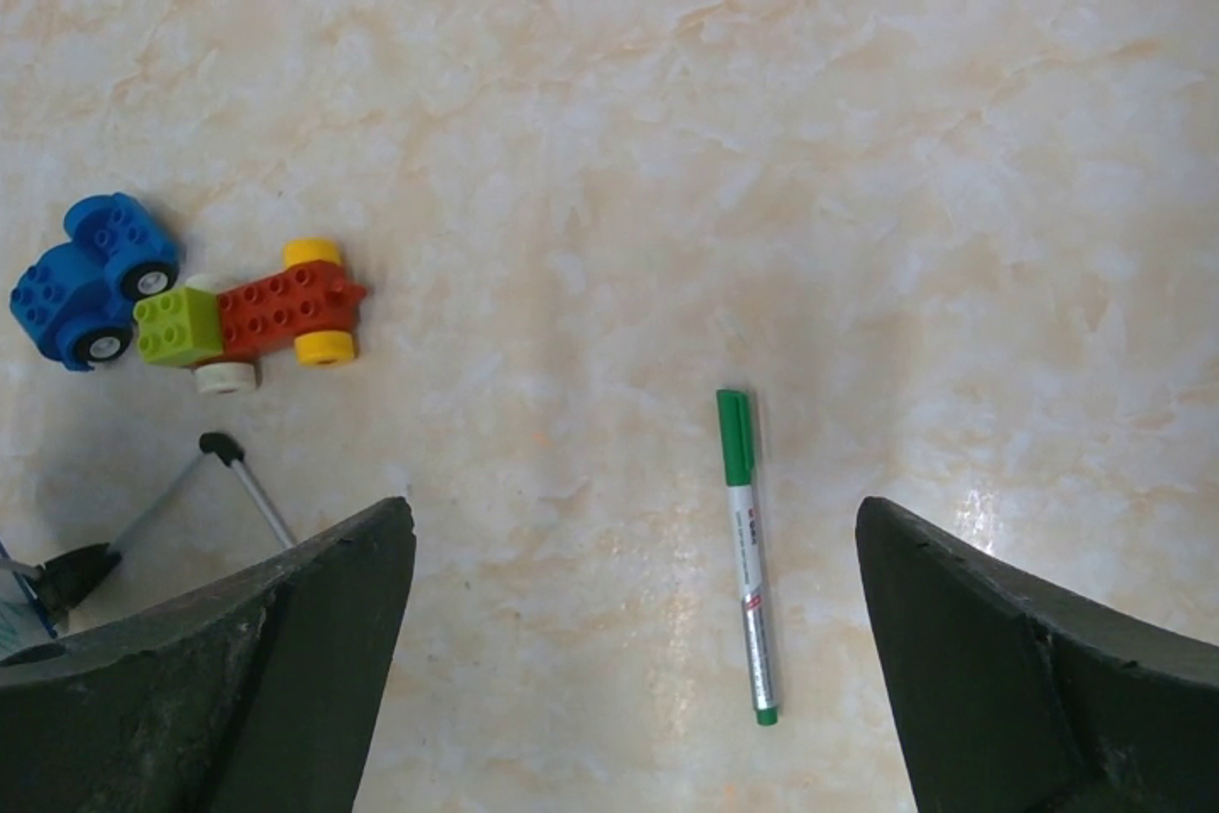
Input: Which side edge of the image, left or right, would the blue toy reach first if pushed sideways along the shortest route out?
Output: Left
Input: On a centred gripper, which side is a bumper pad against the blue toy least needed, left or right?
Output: Right
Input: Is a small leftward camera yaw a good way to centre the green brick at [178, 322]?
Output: Yes
